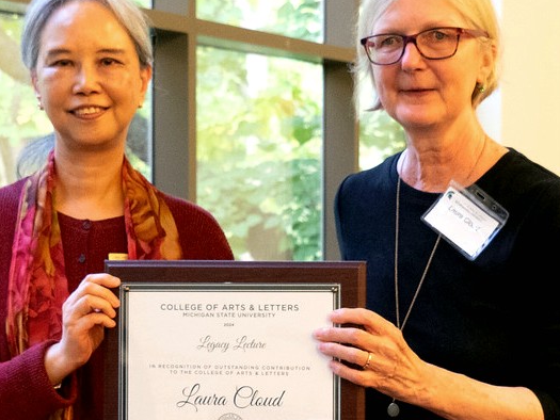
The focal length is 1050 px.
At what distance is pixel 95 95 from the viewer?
1.53 m

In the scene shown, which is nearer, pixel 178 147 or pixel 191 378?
pixel 191 378

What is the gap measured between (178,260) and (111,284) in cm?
12

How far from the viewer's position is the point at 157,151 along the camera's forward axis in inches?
118

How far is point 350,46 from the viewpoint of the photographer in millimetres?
3857

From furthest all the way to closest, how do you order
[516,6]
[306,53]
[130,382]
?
1. [516,6]
2. [306,53]
3. [130,382]

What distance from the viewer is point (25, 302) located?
150cm

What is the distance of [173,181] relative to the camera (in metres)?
2.97

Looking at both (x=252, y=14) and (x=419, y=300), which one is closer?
(x=419, y=300)

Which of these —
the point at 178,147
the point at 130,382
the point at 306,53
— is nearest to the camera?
the point at 130,382

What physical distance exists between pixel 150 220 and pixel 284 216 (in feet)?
7.20

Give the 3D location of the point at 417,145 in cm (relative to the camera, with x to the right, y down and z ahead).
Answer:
(22, -10, 173)

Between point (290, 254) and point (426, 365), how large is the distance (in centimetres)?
234

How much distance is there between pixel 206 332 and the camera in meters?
1.50

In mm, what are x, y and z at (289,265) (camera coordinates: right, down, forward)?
(13, 78, 1473)

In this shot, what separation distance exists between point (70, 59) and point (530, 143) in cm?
371

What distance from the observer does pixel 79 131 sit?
1546mm

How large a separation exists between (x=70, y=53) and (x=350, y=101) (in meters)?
2.41

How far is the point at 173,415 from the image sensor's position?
4.88 feet

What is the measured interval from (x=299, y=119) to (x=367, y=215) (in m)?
2.06

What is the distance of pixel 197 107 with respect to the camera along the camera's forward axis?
3.29m

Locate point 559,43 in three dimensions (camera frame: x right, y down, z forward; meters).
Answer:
(1.46, -0.87, 5.62)

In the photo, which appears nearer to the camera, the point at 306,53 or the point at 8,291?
the point at 8,291
